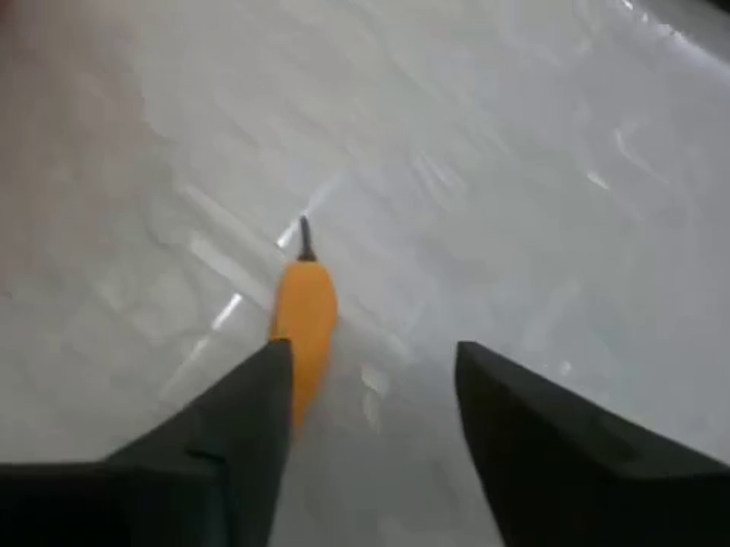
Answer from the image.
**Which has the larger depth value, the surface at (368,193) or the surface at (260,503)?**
surface at (368,193)

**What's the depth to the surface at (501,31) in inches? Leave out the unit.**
7.3

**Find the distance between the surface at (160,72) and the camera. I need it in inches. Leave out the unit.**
6.3

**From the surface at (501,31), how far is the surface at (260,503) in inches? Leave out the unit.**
7.0

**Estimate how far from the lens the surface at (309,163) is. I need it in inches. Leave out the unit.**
6.3

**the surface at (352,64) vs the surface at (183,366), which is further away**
surface at (352,64)

